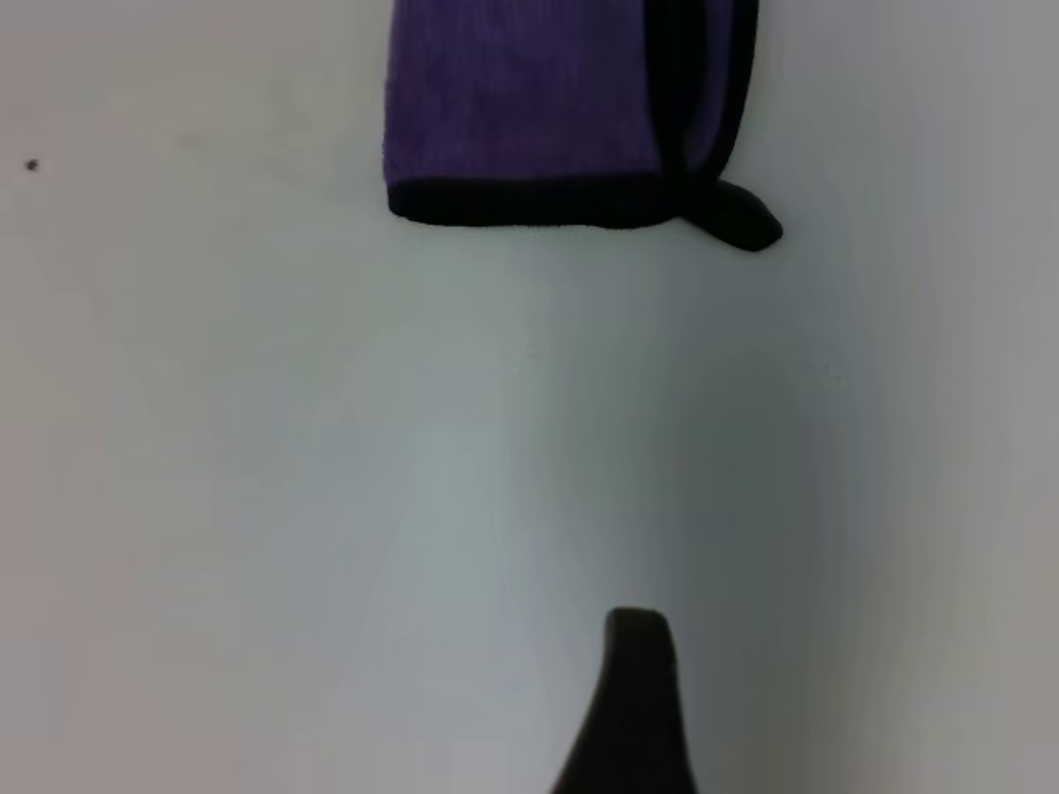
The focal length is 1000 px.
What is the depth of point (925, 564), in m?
0.337
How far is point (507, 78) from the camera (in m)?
0.329
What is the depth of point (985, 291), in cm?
33.9
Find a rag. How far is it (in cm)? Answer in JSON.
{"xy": [530, 100], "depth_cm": 32.9}
